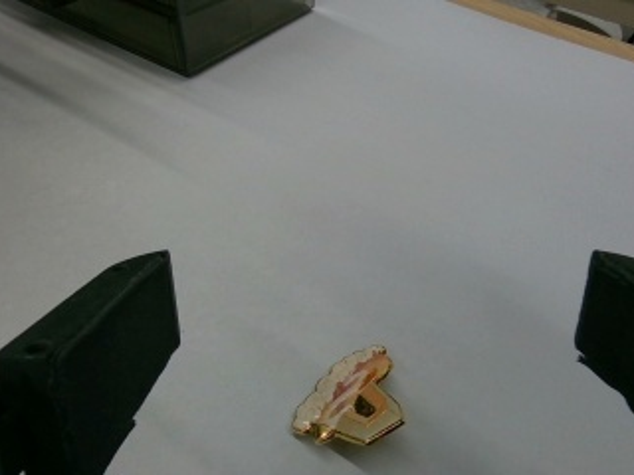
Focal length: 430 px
Looking through the camera, the surface at (316,123) is about 9 inches away.
Measured point to point, the surface at (12,278) and the surface at (399,173) are 7 inches apart.
Given the surface at (157,446) and the surface at (12,278), the farther one from the lens is the surface at (12,278).
